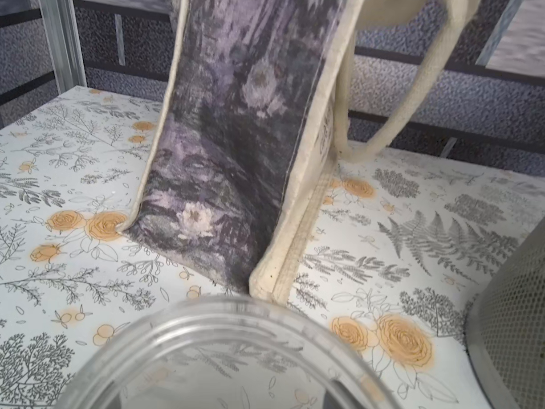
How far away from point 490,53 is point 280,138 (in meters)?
0.447

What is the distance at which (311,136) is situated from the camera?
164 mm

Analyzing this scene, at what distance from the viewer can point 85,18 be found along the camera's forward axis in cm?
45.9

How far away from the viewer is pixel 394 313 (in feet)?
0.852

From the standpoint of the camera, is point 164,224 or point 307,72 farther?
point 164,224

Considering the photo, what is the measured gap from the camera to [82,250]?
0.751 feet

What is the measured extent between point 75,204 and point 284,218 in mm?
216

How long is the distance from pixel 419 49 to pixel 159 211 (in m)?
0.431

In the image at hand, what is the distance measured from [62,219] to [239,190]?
0.170m

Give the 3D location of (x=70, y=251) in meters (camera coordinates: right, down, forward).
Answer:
(-0.170, 0.037, 0.225)

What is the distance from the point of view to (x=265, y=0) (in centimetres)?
19.9

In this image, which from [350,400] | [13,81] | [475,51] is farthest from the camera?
[475,51]

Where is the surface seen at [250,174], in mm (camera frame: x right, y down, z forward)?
(-18, -19, 218)

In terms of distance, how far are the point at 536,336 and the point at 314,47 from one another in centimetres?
20.7

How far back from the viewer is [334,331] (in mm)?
232

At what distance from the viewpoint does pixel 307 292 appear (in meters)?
0.255

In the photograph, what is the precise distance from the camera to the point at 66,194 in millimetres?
274

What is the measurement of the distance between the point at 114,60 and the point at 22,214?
0.349 meters

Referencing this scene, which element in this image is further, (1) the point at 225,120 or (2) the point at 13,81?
(2) the point at 13,81

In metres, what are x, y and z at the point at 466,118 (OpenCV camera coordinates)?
(0.289, -0.121, 0.532)

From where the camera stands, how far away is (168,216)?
0.252 metres

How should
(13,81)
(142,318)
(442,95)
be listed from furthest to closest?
(442,95), (13,81), (142,318)
